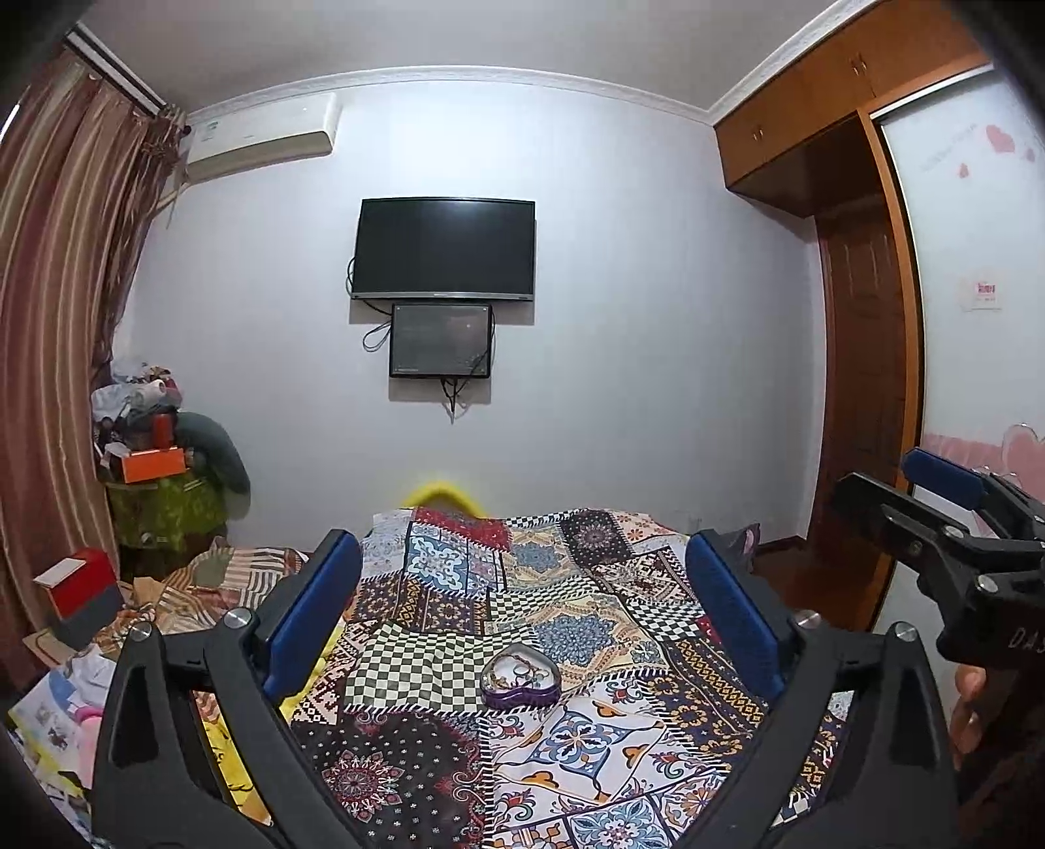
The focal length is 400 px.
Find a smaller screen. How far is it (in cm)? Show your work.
Pixel: (441, 340)
Edge pixels: (389, 344), (492, 344)
Apparent span = 492 − 389 = 103 px
Real span ≈ 40.4 cm
Distance from the camera = focal length × real span ÷ apparent span = 400 × 40.4 ÷ 103 = 156.9 cm
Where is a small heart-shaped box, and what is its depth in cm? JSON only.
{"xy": [520, 676], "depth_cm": 43.6}
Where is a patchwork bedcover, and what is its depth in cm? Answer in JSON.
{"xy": [588, 588], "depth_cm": 69.2}
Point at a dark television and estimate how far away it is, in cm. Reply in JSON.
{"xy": [444, 250], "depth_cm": 146.8}
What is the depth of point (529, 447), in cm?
168.1
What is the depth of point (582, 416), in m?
1.702
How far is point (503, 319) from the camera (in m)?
1.605
